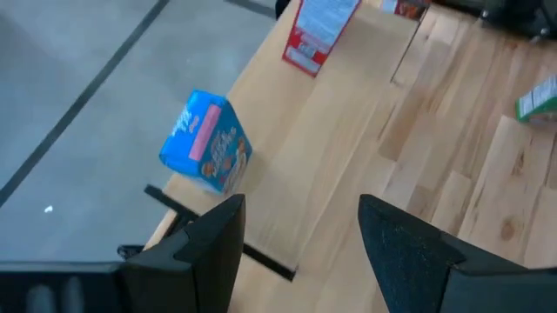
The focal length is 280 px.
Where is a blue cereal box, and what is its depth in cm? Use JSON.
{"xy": [205, 151], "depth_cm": 25.0}
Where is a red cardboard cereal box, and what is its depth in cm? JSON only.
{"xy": [324, 16], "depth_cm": 22.9}
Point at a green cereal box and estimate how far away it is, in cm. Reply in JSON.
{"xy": [536, 104], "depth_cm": 46.6}
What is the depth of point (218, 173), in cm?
29.0
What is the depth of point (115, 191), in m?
1.416
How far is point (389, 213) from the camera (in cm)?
8.6
